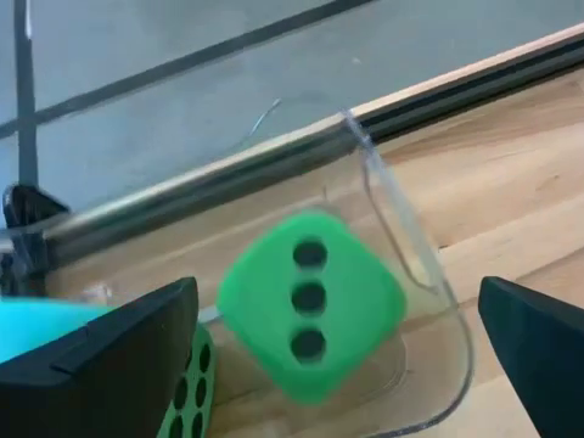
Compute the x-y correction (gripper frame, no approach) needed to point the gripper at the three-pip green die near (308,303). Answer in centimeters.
0.9 left, 4.2 down
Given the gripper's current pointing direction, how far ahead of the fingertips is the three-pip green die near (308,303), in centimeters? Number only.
6.1
